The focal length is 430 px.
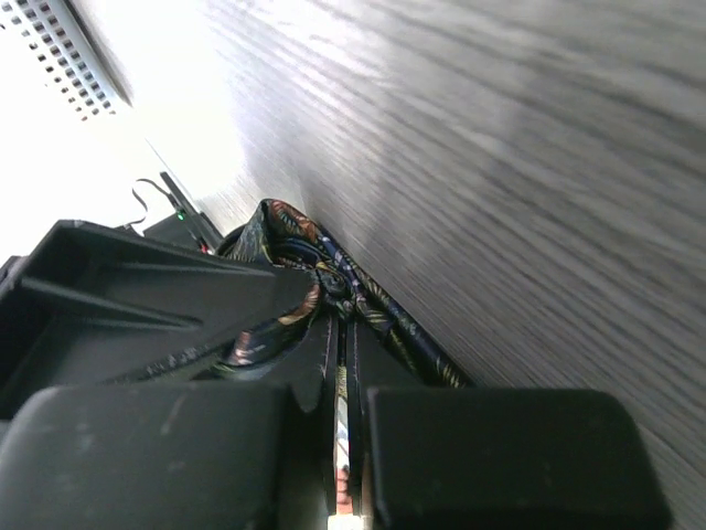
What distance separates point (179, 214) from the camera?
550 mm

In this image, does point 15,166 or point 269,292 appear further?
point 15,166

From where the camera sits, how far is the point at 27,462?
1.23 inches

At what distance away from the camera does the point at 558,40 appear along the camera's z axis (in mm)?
42

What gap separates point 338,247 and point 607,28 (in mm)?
101

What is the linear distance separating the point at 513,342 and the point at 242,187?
166 millimetres

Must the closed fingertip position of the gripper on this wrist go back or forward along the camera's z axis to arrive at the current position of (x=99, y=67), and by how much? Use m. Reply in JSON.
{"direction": "forward", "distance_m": 0.284}

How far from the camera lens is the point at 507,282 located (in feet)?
0.235

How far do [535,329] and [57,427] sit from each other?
0.219 feet

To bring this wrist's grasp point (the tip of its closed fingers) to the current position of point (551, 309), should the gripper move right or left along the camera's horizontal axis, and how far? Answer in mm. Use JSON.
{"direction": "right", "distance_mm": 33}

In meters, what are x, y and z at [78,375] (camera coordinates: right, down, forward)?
(-0.073, 0.030, 0.114)

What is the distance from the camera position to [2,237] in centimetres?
66.4

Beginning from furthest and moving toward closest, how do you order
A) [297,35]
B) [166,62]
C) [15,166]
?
[15,166] > [166,62] > [297,35]

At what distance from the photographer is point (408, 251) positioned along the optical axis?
97 millimetres

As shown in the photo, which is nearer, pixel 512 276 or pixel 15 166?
pixel 512 276

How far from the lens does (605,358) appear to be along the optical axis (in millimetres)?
62

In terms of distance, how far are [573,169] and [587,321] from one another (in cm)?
2.4

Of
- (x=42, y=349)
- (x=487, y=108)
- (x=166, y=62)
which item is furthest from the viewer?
(x=166, y=62)

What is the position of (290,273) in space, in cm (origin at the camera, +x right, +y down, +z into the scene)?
(-2.0, 0.3, 13.4)

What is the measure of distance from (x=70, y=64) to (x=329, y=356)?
0.465m

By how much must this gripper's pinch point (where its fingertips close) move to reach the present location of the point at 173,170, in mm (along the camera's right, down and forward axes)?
(-202, -124, 337)

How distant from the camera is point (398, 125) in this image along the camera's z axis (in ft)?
0.240

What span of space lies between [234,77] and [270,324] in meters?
0.075

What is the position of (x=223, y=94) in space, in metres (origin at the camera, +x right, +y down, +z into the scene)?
(-0.046, -0.059, 0.150)

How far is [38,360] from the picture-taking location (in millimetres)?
118

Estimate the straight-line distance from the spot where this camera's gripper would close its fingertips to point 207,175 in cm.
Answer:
18.2

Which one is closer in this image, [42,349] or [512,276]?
[512,276]
